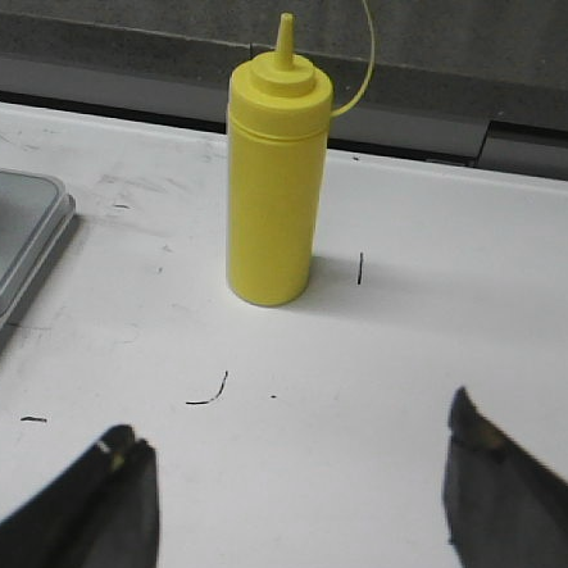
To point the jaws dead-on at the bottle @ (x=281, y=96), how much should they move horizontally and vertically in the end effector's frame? left 0.7cm / up 5.0cm
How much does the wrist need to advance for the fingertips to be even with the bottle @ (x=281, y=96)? about 27.0cm
